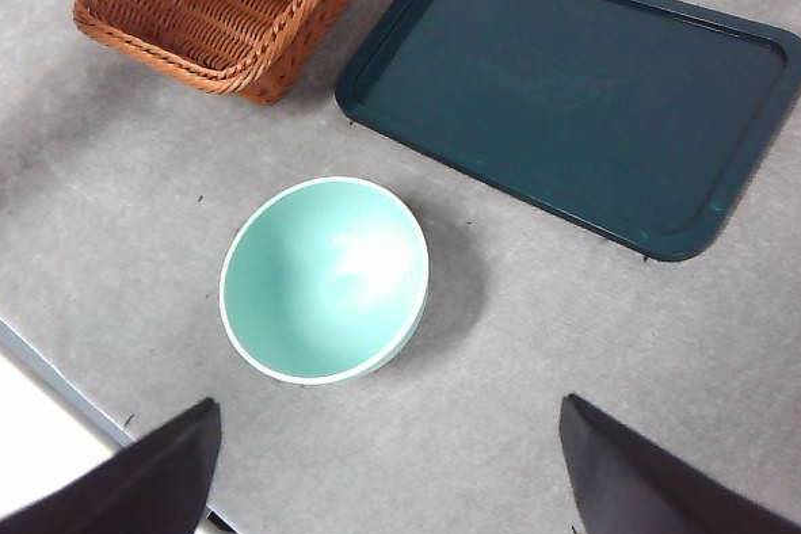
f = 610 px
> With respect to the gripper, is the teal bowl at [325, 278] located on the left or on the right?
left
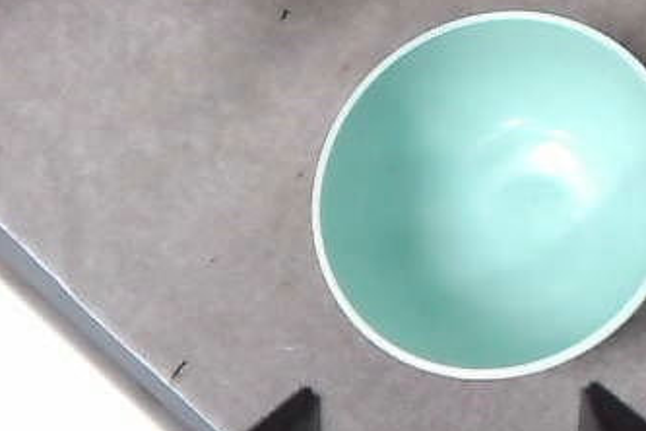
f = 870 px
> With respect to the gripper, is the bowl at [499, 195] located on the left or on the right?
right
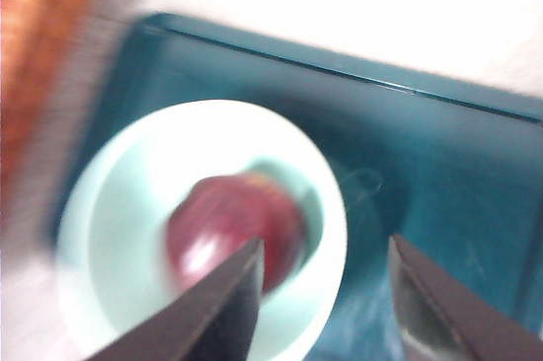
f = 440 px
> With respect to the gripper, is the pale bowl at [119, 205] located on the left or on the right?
left
